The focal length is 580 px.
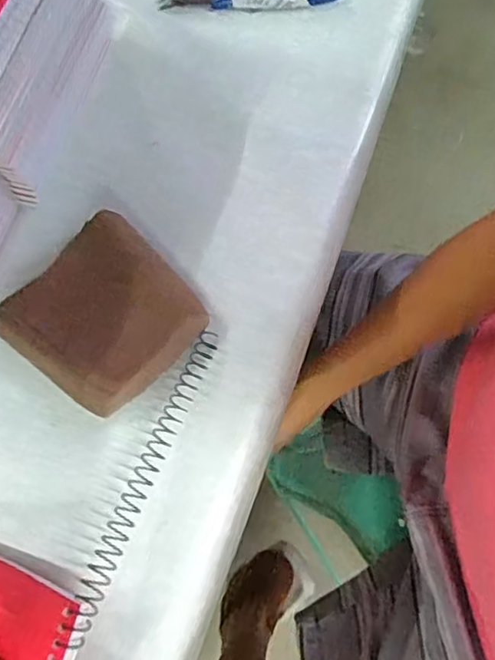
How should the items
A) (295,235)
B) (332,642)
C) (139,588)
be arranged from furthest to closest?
(332,642)
(295,235)
(139,588)

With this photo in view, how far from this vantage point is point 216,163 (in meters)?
0.362

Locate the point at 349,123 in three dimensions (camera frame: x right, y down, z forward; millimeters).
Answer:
(66, -135, 360)

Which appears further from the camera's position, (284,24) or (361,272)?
(361,272)

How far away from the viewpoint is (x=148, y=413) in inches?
12.97

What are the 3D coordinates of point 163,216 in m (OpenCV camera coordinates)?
(-0.051, -0.071, 0.358)

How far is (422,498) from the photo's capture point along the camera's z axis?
0.436 metres

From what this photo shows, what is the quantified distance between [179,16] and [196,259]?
0.184 m

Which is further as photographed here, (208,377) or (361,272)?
(361,272)

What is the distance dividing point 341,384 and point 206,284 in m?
0.160

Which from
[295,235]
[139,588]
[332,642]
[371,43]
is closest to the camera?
[139,588]

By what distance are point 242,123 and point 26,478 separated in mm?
238

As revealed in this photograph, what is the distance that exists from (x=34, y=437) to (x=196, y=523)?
0.098 meters

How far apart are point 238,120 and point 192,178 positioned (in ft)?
0.162

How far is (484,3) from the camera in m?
1.203

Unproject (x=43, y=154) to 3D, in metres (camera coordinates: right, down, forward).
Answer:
(-0.128, -0.111, 0.368)

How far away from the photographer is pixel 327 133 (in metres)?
0.358

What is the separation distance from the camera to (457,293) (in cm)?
38.2

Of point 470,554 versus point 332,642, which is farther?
point 332,642

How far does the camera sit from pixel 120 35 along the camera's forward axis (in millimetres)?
384

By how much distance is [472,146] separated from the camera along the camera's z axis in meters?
1.353

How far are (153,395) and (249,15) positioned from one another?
26.6cm

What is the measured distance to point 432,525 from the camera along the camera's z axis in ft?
1.405
